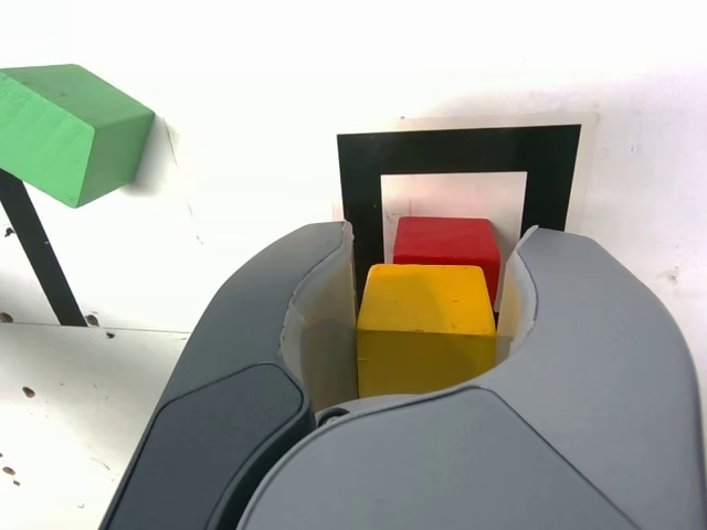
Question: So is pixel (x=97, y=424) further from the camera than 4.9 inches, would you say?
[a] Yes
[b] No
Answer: [a] Yes

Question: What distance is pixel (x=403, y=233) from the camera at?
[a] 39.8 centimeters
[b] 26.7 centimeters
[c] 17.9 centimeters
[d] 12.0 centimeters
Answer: [c] 17.9 centimeters

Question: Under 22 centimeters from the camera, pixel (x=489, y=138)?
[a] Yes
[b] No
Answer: [a] Yes

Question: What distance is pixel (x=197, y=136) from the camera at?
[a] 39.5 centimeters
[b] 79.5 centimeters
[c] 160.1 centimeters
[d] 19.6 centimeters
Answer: [d] 19.6 centimeters

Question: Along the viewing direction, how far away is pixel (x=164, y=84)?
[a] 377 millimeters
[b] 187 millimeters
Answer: [b] 187 millimeters

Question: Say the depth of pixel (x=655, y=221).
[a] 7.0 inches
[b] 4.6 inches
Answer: [a] 7.0 inches

